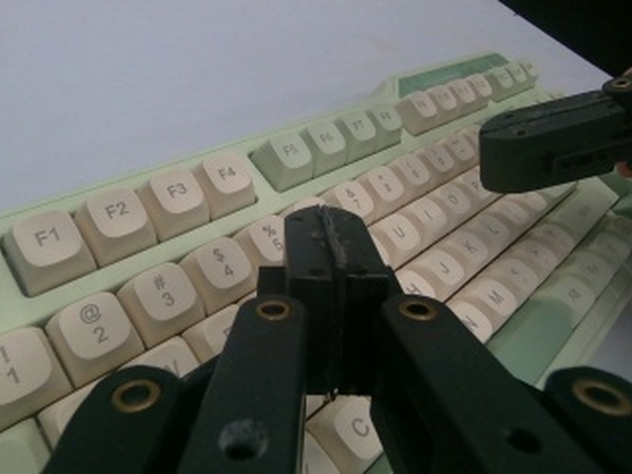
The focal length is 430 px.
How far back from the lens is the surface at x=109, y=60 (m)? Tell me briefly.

0.210 m or so.

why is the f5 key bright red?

it's not red, it's pale green

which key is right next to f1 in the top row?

the f2 key

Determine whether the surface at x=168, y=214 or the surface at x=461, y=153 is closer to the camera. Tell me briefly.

The surface at x=168, y=214 is closer to the camera.

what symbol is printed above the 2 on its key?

an @ sign

